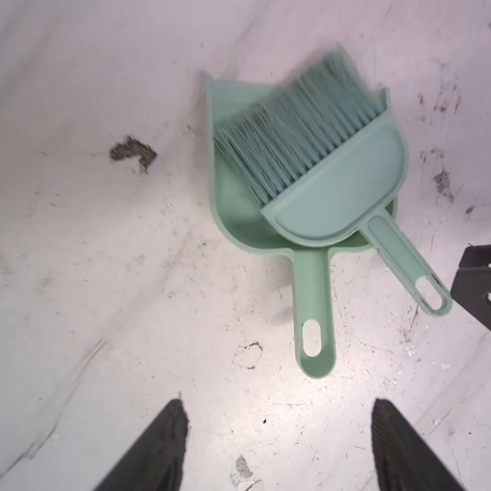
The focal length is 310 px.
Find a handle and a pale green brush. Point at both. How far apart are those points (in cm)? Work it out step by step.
Handle: at (310, 287), depth ~ 23.3 cm
Pale green brush: at (313, 147), depth ~ 22.9 cm
Difference across the image ~ 9.8 cm
Depth difference = 23.3 - 22.9 = 0.4 cm
Total distance = sqrt(difference across the image**2 + depth difference**2) = sqrt(9.8**2 + 0.4**2) = 9.8 cm
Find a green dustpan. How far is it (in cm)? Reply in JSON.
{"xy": [241, 221], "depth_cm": 23.8}
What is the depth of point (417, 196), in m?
0.27
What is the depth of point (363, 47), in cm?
25.5
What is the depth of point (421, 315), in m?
0.27
